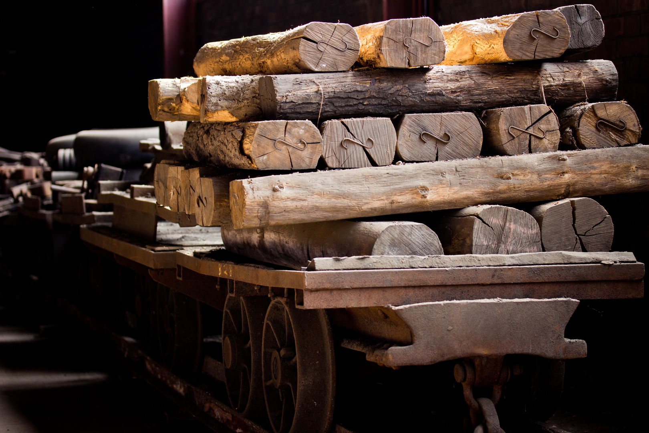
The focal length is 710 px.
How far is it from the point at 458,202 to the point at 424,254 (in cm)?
41

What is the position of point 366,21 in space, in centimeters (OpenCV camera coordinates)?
(50, -233, 855)

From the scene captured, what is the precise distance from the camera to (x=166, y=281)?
547 centimetres

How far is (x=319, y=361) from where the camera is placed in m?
3.94

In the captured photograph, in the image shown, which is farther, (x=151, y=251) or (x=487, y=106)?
(x=151, y=251)

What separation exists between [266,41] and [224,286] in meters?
1.60

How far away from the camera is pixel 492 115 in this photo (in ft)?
13.1

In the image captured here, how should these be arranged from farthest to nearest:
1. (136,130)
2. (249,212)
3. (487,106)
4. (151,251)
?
1. (136,130)
2. (151,251)
3. (487,106)
4. (249,212)

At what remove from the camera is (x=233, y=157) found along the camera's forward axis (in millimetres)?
3820

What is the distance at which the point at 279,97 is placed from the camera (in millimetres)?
3670

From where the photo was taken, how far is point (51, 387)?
247 inches

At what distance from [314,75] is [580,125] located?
1.57 metres

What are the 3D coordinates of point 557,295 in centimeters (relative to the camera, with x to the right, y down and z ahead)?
(113, 38, 345)

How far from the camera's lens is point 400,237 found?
3445 millimetres

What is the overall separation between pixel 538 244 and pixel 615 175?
2.46ft

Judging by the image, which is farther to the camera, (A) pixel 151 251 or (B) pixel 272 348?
(A) pixel 151 251

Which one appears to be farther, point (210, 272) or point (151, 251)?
point (151, 251)

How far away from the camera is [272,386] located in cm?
444

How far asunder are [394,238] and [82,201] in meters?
5.55

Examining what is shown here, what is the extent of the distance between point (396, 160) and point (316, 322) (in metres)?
0.99

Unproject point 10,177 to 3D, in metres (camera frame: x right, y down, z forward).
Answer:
(-5.67, -0.71, 12.88)

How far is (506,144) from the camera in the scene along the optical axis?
12.9 feet

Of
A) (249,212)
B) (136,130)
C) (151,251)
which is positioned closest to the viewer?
(249,212)
